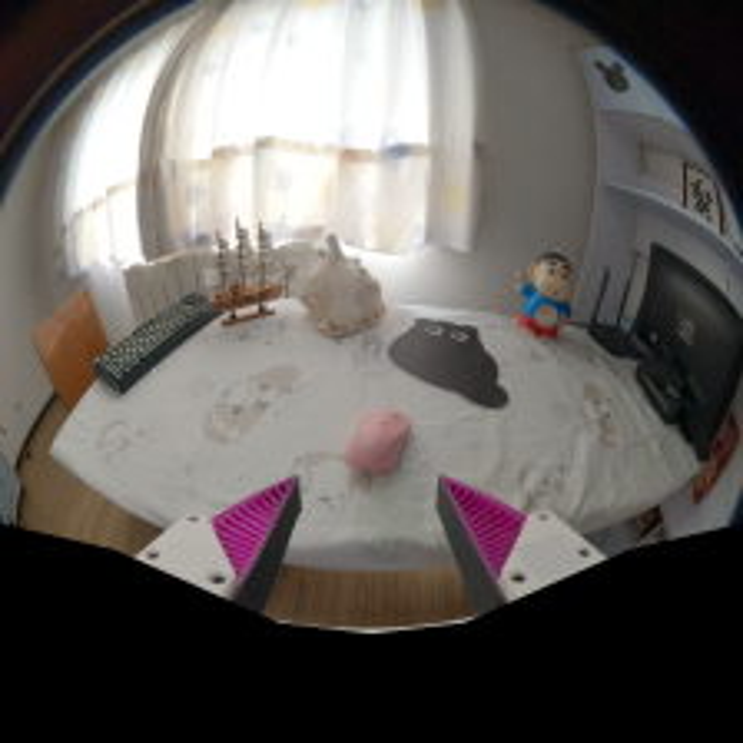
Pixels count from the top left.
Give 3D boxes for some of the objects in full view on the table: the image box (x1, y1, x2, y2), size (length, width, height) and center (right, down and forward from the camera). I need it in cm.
pink computer mouse: [345, 408, 411, 474], [8.8, 6.1, 3.6], [1.2, 8.7, 36.0] cm

